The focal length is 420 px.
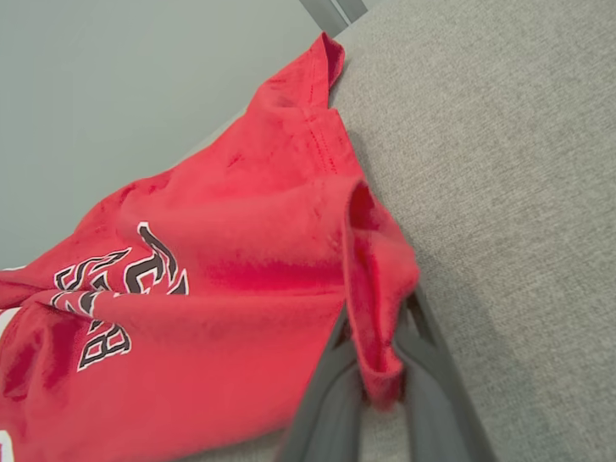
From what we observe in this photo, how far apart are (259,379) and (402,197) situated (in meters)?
0.097

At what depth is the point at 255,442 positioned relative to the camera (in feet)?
0.543

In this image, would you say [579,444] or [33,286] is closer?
[579,444]

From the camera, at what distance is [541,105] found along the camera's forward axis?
16.0cm

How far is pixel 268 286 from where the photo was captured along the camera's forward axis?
0.189m

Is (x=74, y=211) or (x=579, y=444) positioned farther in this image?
(x=74, y=211)

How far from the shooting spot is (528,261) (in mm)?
130

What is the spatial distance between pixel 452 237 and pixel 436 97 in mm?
89

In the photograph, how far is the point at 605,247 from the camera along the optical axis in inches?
4.57

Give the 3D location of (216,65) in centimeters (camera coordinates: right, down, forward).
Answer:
(-14.4, -26.6, 70.9)

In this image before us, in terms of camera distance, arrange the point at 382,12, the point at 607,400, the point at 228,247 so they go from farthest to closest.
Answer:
the point at 382,12, the point at 228,247, the point at 607,400

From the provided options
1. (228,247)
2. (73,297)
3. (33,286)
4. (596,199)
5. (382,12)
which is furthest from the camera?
(33,286)

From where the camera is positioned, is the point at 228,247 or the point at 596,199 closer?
the point at 596,199

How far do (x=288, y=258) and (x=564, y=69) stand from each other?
0.140 meters

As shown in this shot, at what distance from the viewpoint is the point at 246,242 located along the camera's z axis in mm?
190

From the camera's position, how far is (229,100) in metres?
0.749

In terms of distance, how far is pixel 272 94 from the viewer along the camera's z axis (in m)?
0.278

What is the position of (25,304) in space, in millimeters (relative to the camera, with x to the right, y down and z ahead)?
(-210, 56, 338)

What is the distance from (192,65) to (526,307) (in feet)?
2.299

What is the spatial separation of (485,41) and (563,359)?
0.169 meters

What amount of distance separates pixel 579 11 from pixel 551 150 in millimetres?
82

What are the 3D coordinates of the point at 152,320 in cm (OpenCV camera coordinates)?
(-7.6, 4.5, 21.9)

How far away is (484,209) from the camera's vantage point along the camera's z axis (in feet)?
0.498
